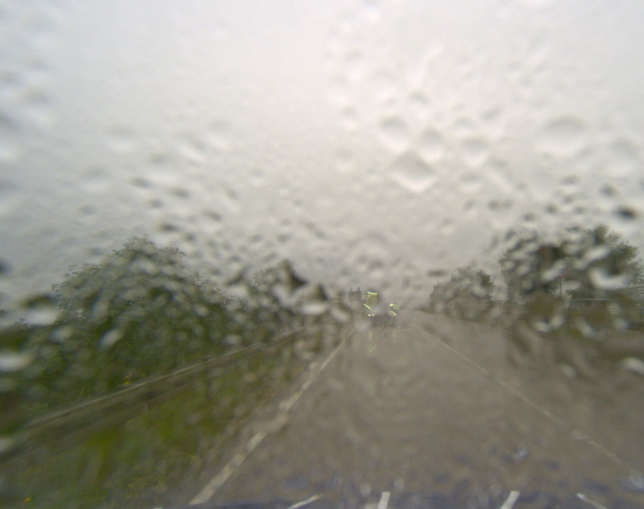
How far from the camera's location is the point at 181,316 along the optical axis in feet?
38.5

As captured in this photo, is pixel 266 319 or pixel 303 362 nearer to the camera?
pixel 303 362

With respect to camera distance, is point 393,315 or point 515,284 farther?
point 515,284

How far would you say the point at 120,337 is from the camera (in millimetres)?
10648

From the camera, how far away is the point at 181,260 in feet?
45.4

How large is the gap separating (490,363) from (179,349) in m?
7.96

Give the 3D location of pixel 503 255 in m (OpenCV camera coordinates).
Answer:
(16.30, -0.02, 31.95)

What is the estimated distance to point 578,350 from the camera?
33.5ft

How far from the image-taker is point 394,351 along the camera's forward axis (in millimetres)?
11598

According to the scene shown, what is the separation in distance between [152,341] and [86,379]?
175cm

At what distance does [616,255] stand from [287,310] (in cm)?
2105

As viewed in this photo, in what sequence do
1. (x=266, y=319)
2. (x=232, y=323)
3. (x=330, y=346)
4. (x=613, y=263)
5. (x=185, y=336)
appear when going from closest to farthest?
(x=185, y=336)
(x=232, y=323)
(x=330, y=346)
(x=613, y=263)
(x=266, y=319)

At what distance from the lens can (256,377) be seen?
8.03 meters

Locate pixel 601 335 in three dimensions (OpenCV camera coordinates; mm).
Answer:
(9014, 2530, 10751)

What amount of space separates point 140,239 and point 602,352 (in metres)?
14.1

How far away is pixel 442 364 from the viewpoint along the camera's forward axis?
8.89m

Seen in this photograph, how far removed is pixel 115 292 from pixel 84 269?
1316mm

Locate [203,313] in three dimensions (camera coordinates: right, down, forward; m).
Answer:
(-3.49, 1.89, 12.43)

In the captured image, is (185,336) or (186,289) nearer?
(185,336)

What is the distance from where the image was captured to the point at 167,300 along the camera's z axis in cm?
1278

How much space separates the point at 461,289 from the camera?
197 feet

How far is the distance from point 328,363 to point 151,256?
7.00 metres

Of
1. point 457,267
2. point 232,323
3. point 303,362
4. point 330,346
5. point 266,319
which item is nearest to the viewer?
point 303,362
